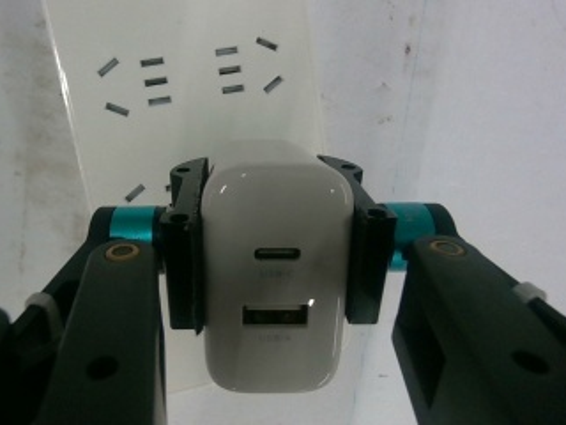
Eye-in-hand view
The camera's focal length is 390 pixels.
0.021 m of clearance, enough for the white USB charger?
A) No
B) Yes
A)
I want to know how far the white USB charger is from the camera.
A) 0.16 m
B) 0.09 m
C) 0.29 m
D) 0.05 m
B)
Estimate the actual length of the white USB charger.
A) 0.04 m
B) 0.06 m
B)
